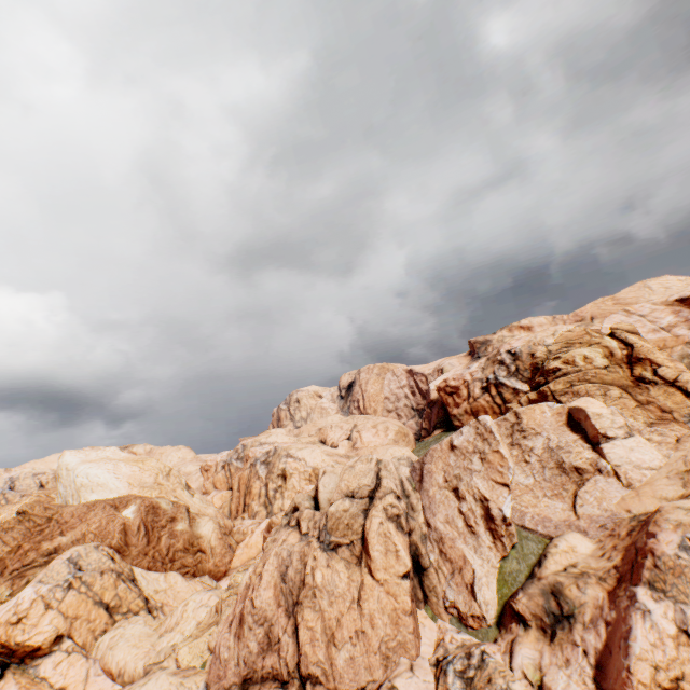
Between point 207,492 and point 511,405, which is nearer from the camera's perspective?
point 511,405

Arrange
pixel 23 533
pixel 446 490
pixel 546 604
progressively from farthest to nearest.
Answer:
pixel 23 533, pixel 446 490, pixel 546 604

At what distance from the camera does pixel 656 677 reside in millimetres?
8133

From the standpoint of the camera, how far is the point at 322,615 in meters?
15.7

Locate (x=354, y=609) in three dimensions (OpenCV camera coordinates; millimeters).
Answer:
(401, 11586, 15102)

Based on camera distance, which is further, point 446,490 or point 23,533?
point 23,533

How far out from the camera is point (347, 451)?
3061 inches

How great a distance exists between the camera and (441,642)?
1357cm

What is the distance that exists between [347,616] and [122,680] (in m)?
20.9

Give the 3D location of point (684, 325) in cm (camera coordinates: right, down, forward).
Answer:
(1880, -111, 1912)

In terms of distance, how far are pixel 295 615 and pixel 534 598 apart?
10756 mm

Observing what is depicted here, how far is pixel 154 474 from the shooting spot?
48594mm

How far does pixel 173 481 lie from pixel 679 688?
54155 mm

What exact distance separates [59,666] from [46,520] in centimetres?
1608

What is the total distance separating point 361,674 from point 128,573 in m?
30.2

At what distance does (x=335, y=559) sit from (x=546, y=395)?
15.1 metres

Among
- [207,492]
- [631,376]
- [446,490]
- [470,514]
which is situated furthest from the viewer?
[207,492]

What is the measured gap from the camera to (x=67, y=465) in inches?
1907

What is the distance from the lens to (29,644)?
24.5 meters

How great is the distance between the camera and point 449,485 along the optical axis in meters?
17.8

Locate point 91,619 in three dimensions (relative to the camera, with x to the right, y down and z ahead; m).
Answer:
(-20.38, 22.02, 27.69)

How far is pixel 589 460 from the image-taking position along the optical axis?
1597 cm
